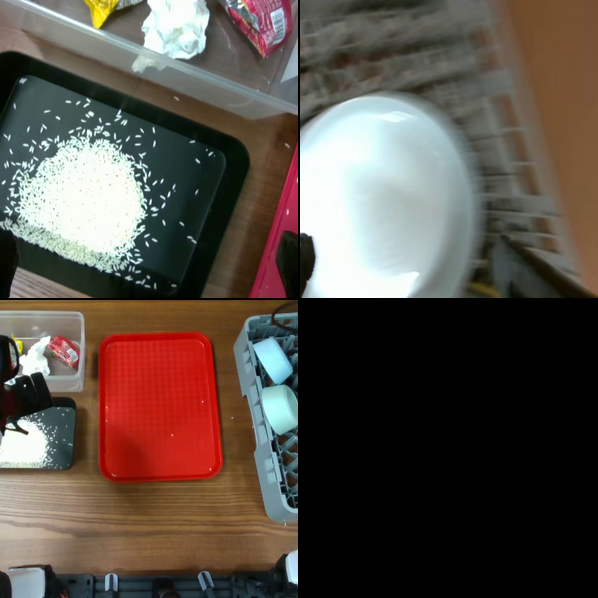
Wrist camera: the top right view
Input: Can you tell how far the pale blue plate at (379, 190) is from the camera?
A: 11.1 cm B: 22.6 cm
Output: B
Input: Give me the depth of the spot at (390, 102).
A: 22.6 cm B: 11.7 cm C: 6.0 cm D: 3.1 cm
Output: A
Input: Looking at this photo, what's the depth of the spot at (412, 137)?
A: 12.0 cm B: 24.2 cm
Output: B
